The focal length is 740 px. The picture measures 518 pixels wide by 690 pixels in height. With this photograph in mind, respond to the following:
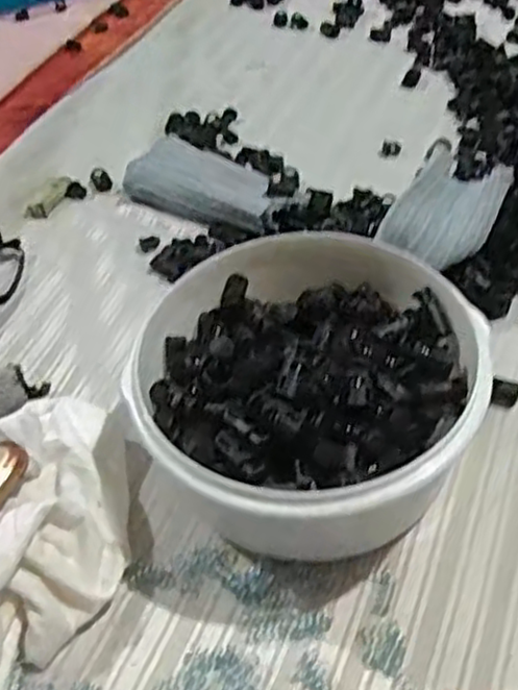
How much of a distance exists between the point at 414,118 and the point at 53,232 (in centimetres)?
29.9

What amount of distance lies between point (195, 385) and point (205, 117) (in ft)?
1.12

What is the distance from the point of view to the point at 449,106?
1.962ft

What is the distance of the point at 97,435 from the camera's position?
383 mm

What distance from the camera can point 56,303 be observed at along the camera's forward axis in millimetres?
485

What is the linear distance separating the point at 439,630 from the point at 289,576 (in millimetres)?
69

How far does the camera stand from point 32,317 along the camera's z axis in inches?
18.88

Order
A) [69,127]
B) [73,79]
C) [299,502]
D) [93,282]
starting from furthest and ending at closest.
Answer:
[73,79], [69,127], [93,282], [299,502]

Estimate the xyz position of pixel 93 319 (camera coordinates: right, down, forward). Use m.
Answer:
(-0.105, -0.016, 0.473)

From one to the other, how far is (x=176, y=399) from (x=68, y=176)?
0.976 feet

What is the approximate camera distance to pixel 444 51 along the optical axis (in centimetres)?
65.3

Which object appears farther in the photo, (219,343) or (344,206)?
(344,206)

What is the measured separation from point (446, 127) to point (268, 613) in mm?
410

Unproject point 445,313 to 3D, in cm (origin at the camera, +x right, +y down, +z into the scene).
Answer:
(9.1, -1.6, 36.1)

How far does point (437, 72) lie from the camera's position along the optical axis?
63.4cm

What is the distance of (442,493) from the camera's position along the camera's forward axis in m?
0.36

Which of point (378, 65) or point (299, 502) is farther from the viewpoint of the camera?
point (378, 65)

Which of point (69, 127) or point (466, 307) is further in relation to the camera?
point (69, 127)

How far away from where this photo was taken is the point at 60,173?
57.3 centimetres

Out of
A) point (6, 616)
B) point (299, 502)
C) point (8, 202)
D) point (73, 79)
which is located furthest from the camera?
point (73, 79)

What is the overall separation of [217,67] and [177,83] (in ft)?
0.15

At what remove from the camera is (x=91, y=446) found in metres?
0.38

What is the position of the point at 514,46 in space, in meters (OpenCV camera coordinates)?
(0.226, -0.264, 0.647)
